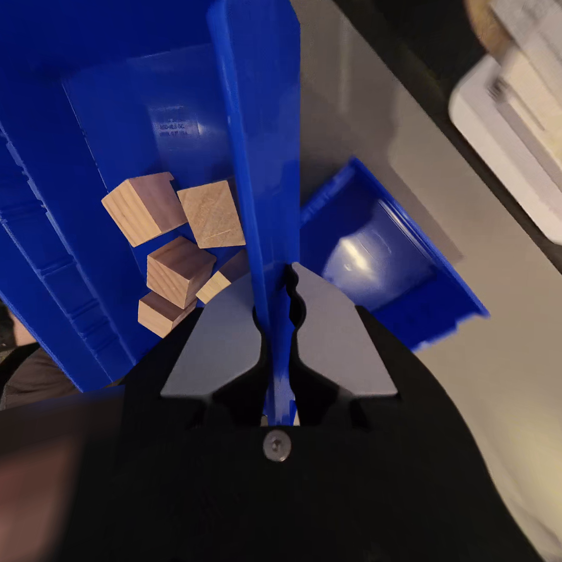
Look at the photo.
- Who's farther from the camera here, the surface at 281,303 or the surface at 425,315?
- the surface at 425,315
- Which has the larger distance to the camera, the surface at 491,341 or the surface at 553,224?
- the surface at 491,341
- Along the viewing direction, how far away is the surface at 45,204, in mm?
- 182 mm
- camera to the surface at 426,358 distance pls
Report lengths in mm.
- 388 mm
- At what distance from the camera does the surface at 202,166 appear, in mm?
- 170 mm
